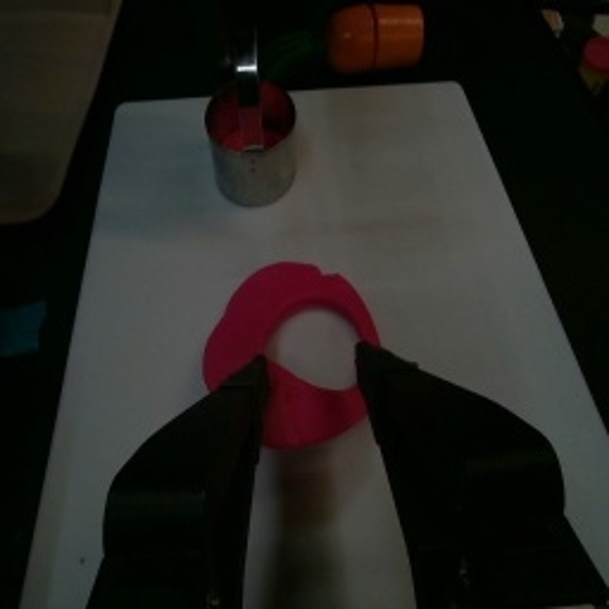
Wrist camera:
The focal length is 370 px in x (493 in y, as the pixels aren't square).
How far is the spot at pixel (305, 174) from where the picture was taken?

10.7 in

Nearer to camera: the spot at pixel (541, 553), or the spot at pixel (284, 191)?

the spot at pixel (541, 553)

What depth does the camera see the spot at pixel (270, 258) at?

9.4 in

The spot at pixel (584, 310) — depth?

9.1 in

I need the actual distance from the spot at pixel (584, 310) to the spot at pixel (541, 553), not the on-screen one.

8.4 in

